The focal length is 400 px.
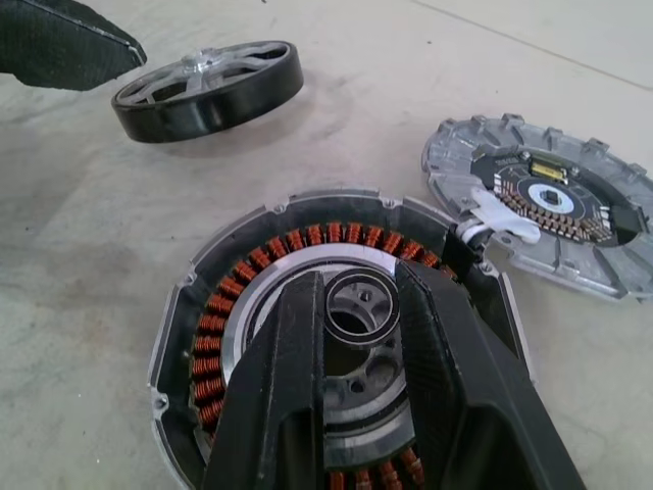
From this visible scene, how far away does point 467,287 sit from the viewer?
11.4cm

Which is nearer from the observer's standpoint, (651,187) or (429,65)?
(651,187)

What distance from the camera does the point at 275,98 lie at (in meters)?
0.157

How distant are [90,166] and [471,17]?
0.720 ft

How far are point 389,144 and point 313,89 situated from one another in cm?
5.5

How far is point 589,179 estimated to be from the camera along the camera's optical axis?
146 mm

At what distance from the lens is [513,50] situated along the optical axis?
8.11 inches

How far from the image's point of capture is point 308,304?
0.079 meters

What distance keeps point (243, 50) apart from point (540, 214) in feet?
0.470

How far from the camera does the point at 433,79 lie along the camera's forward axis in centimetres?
19.8

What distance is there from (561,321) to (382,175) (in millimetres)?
84

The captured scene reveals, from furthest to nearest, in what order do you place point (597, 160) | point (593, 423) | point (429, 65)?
1. point (429, 65)
2. point (597, 160)
3. point (593, 423)

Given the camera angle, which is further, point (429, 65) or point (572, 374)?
point (429, 65)

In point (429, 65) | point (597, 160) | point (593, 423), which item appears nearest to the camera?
point (593, 423)

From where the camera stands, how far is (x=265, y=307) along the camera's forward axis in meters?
0.111

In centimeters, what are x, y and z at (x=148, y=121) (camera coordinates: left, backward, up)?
(6.3, -14.5, 4.4)

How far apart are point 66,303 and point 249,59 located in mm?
121

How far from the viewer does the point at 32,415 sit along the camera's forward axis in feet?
0.398

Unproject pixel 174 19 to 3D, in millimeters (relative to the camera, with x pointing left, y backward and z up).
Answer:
(100, -268, 152)

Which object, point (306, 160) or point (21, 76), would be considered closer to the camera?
point (21, 76)

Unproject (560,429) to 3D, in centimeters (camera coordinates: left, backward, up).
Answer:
(-6.4, -10.7, -5.0)

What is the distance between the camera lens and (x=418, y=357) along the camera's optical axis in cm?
7.5

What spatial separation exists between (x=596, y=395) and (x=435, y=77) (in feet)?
0.508
